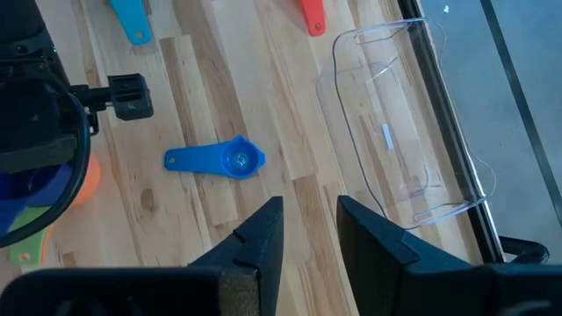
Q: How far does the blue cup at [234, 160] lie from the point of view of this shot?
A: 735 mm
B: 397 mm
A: B
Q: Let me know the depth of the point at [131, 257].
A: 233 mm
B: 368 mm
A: B
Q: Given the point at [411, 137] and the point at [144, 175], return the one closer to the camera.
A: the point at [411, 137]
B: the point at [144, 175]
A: B
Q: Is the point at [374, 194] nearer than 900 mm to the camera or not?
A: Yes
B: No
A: A
